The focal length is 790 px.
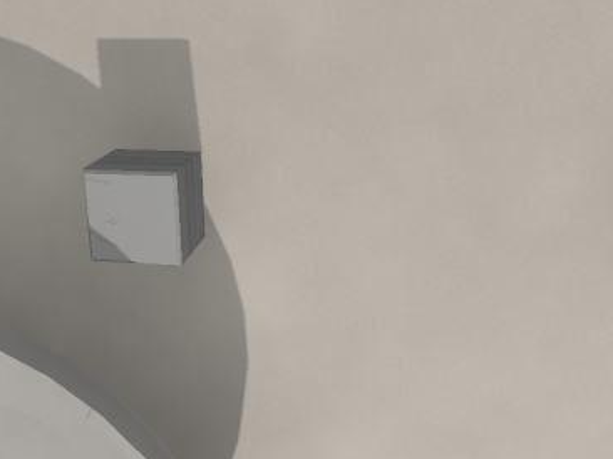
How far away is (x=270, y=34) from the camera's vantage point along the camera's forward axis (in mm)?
178

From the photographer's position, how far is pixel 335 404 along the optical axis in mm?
205

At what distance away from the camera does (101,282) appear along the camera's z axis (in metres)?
0.203

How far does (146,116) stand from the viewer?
0.187 m

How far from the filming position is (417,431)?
0.204 m

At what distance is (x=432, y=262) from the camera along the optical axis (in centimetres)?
18.9

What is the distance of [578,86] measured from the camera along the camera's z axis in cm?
17.2

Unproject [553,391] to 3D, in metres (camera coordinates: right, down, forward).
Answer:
(0.061, 0.040, 0.195)

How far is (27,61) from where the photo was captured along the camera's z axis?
187mm
